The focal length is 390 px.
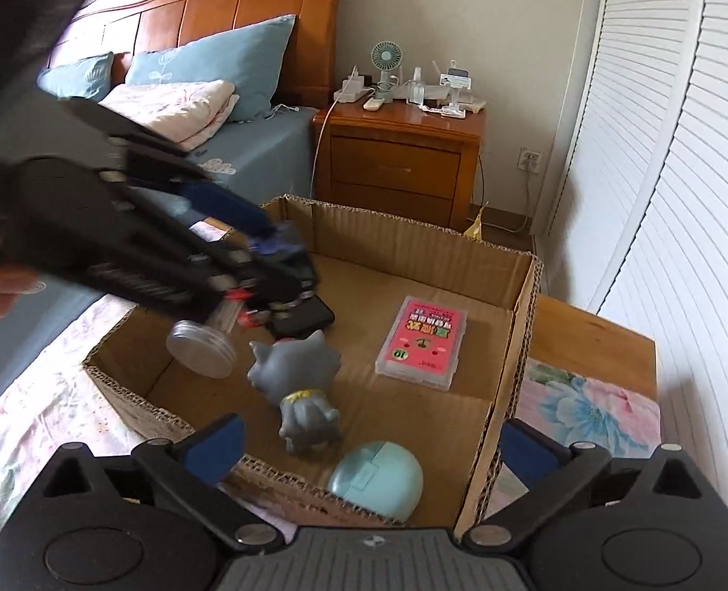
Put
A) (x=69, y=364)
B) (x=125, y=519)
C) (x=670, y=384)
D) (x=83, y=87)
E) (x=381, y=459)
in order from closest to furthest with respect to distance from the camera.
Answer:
(x=125, y=519) < (x=381, y=459) < (x=69, y=364) < (x=670, y=384) < (x=83, y=87)

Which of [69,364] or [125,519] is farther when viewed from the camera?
[69,364]

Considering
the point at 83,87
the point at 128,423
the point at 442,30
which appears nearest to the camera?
the point at 128,423

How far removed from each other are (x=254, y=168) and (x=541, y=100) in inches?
39.12

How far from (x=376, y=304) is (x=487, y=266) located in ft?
0.34

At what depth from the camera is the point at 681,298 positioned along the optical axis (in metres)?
0.40

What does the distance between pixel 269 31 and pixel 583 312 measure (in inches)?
46.91

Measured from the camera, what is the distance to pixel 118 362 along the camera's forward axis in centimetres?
23.6

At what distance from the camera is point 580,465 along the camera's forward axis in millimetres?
72

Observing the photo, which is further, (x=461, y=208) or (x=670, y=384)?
(x=461, y=208)

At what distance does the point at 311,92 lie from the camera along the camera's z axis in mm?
1169

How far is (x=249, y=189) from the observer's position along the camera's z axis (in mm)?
882

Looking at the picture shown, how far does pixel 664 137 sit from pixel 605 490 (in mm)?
666

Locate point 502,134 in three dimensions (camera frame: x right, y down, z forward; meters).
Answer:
(0.495, -0.593, 1.294)

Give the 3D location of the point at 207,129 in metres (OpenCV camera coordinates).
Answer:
(-0.425, -0.459, 0.960)

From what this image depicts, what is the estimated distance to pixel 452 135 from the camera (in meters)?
0.98

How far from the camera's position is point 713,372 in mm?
303

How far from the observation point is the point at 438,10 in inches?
41.97

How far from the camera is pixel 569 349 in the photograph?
1.073 ft

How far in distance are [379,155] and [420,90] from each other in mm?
286

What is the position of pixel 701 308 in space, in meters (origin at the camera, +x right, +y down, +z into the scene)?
(0.407, 0.005, 0.351)

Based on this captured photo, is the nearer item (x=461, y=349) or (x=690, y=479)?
(x=690, y=479)

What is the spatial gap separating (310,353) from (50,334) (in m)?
0.47
